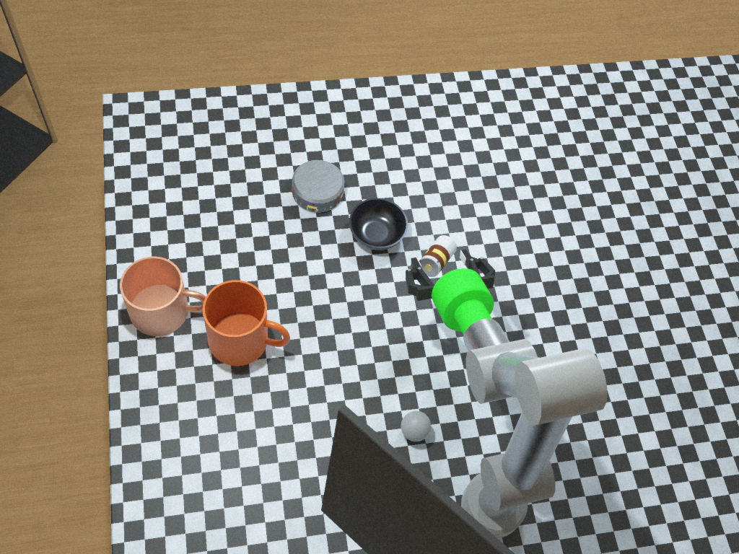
Query: Looking at this photo, what's the depth of the bowl @ (378,223), in feet?
Result: Seen from the camera, the bowl @ (378,223) lies at a depth of 4.6 feet.
Query: Camera distance of the can @ (317,186), in feet?
Result: The can @ (317,186) sits 4.5 feet from the camera.
Query: Measure the straight-line distance from the mug @ (156,291) to the bowl @ (378,223). Measure in feet.
Result: In the real scene, the mug @ (156,291) and the bowl @ (378,223) are separated by 1.2 feet, point to point.
